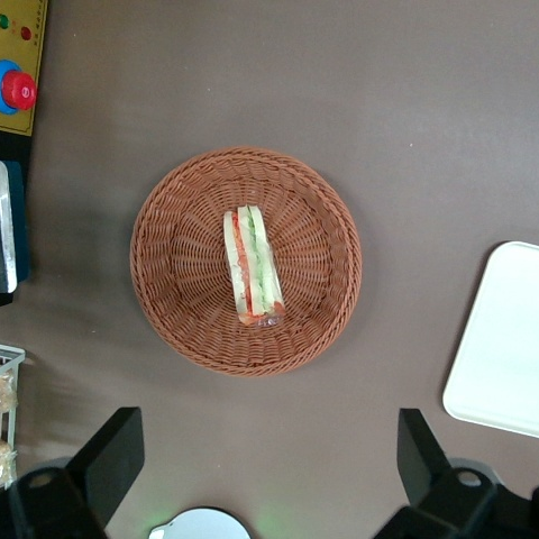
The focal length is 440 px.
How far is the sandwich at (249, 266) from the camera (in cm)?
51.0
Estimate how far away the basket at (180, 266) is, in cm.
55.6
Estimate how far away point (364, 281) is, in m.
0.597
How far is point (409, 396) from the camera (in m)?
0.631
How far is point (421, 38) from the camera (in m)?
0.528
